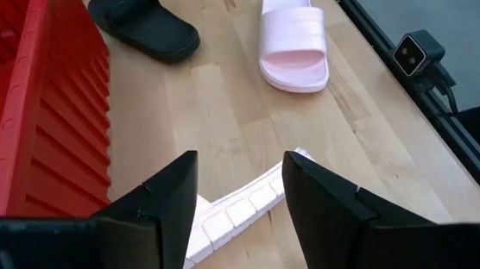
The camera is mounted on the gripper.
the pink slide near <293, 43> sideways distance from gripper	99 mm right
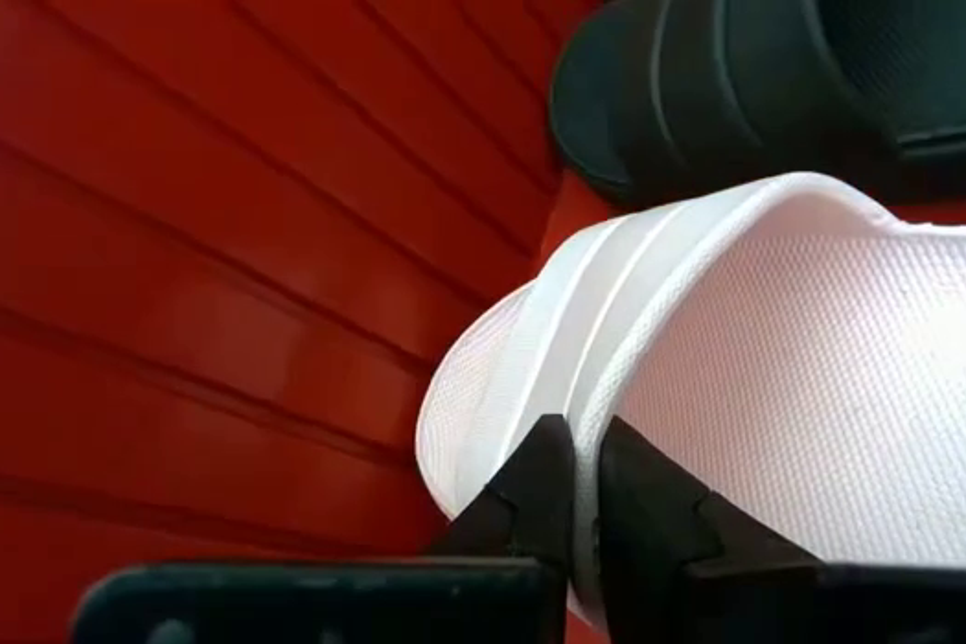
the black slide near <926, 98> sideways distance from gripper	93 mm right
